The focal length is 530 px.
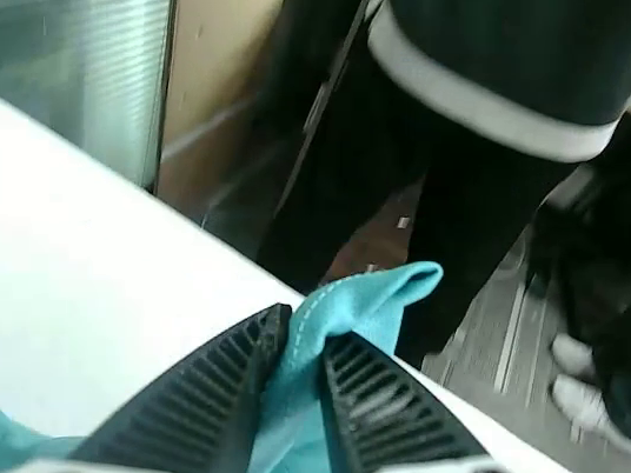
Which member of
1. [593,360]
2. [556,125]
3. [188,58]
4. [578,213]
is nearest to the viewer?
[556,125]

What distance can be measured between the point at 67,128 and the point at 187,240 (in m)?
0.704

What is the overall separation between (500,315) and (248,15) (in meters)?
1.108

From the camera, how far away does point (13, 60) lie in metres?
0.866

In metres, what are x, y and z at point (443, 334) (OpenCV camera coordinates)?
(0.259, 0.200, 1.071)

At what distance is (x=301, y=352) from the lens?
0.412 ft

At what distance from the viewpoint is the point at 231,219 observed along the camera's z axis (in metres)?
1.586

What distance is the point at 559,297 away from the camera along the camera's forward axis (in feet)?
5.693

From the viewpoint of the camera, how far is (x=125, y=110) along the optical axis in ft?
3.821

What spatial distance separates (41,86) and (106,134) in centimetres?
21.7

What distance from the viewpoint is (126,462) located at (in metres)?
0.082

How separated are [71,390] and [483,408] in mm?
1190

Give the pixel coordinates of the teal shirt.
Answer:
[349, 307]

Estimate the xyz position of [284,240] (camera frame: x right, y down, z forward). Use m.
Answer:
(-0.061, 0.008, 1.036)

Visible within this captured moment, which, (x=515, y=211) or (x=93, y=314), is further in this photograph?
(x=515, y=211)

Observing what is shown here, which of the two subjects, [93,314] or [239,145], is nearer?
[93,314]

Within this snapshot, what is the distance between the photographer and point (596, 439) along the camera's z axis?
138.3 centimetres

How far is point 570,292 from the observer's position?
1.724 m
